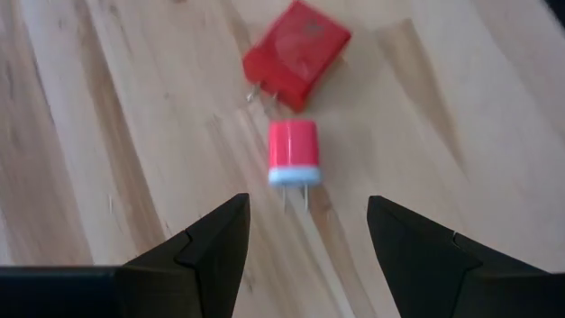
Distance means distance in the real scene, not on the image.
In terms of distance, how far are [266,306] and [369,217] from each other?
10.2 cm

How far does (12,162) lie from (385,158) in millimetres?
240

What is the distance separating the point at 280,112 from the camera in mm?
197

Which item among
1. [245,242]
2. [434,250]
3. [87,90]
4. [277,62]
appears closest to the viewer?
[434,250]

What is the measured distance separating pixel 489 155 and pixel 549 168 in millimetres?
41

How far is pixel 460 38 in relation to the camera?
21.3cm

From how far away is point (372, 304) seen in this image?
0.172m

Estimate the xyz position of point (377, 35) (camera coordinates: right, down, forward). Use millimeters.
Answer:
(69, -90, 212)

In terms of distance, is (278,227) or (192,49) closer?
(278,227)

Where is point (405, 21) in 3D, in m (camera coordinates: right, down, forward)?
(0.091, -0.102, 0.215)

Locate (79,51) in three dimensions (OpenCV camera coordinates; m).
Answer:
(-0.141, -0.075, 0.202)

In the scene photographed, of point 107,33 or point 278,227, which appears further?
point 107,33

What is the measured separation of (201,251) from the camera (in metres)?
0.065

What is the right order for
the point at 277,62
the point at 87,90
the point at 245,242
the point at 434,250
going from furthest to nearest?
the point at 87,90
the point at 277,62
the point at 245,242
the point at 434,250

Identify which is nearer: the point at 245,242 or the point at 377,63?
the point at 245,242

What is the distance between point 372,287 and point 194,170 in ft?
0.432

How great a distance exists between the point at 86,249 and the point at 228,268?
5.59 inches

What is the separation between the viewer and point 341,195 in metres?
0.186

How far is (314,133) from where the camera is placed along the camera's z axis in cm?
16.7

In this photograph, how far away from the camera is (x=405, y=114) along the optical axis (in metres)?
0.199

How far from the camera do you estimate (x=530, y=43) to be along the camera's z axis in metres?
0.214

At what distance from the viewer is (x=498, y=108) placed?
0.663 feet
